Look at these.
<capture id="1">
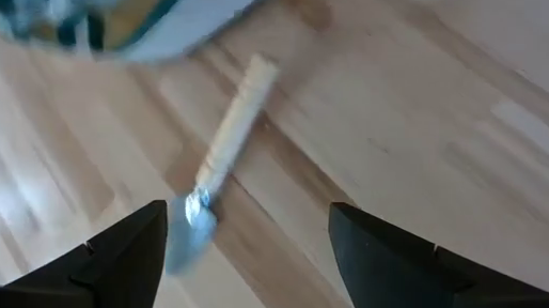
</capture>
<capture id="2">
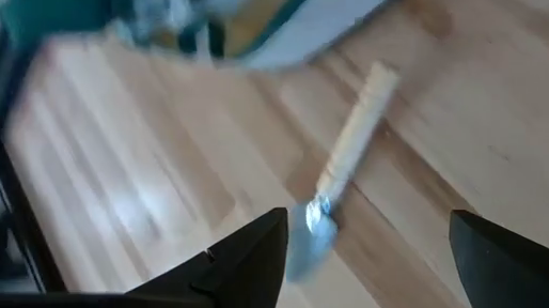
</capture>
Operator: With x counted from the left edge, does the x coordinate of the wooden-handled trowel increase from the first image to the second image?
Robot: yes
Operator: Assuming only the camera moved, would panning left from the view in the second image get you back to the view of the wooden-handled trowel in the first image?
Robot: no
